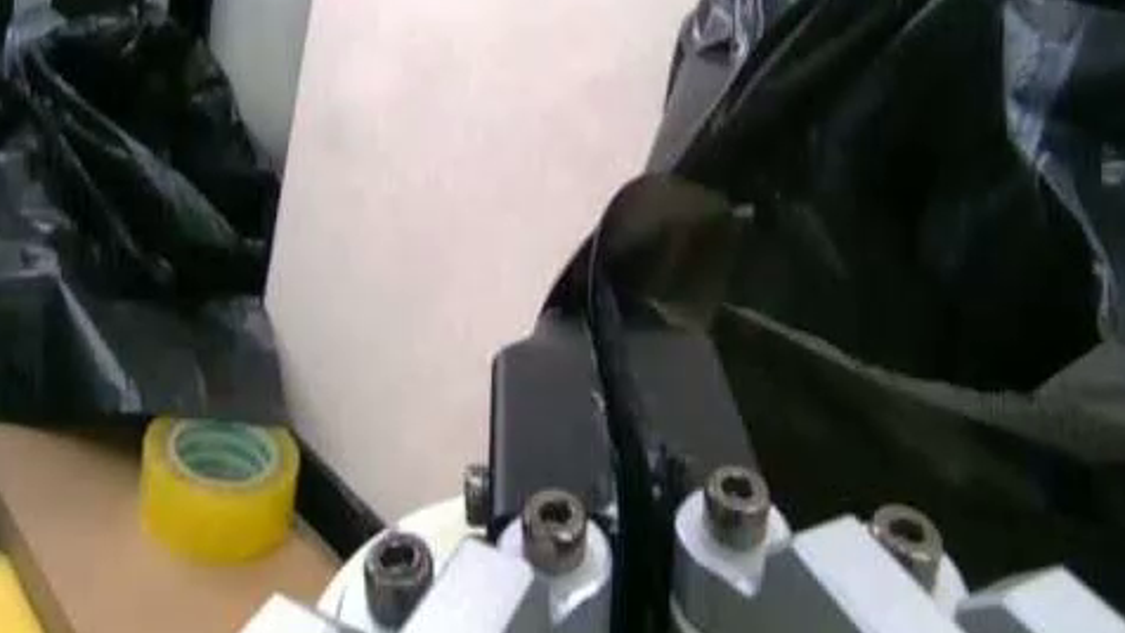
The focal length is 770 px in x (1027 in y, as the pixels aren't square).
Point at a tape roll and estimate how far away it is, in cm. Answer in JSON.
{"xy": [218, 480], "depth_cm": 58.5}
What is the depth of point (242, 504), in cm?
58.9
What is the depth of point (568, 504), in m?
0.092
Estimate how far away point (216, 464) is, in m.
0.643
